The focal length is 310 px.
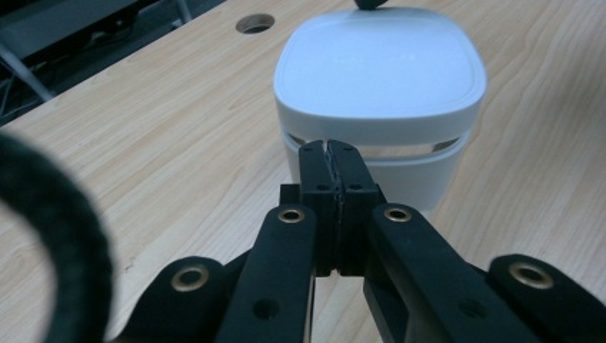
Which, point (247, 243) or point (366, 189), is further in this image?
point (247, 243)

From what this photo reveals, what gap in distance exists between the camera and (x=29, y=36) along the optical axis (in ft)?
4.081

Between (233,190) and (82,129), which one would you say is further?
(82,129)

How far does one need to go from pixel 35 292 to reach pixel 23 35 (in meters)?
1.522

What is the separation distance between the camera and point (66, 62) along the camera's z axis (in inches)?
65.66

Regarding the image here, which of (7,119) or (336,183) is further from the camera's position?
(7,119)

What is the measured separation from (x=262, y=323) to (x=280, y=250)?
0.061ft

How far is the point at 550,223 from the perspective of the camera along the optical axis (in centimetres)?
19.3

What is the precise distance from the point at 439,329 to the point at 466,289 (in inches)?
0.40

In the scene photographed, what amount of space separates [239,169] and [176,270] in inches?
7.54

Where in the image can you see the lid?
[379, 79]

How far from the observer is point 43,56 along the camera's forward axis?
1.576 meters

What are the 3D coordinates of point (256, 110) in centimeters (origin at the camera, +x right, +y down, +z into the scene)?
(-4.3, -5.7, 28.9)

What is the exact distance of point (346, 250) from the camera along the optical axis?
87 mm

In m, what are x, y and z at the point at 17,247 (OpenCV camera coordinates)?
(-0.210, 0.056, 0.227)

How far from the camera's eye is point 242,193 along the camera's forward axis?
234 millimetres

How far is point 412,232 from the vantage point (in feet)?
0.229

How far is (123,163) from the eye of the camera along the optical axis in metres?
0.267
